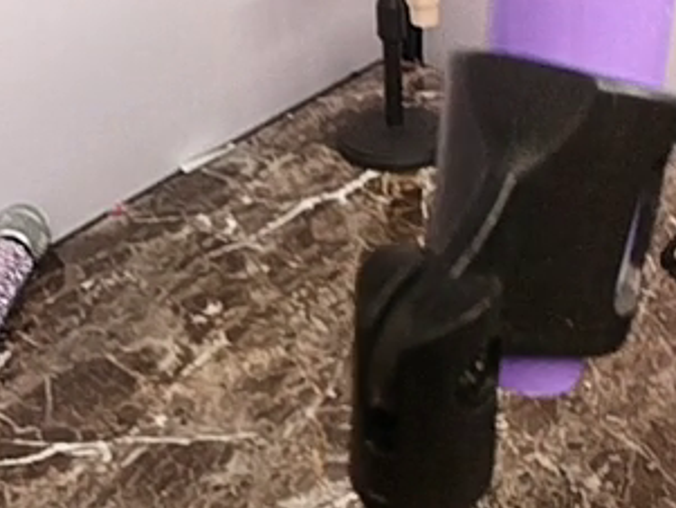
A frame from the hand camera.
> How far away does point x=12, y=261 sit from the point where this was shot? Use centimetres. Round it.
Maybe 55 centimetres.
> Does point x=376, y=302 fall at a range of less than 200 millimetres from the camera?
Yes
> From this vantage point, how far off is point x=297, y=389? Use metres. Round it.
It's 0.48 metres away.
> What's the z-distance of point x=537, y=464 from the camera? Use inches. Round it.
Roughly 17 inches from the viewpoint.
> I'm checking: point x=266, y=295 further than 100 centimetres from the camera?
No
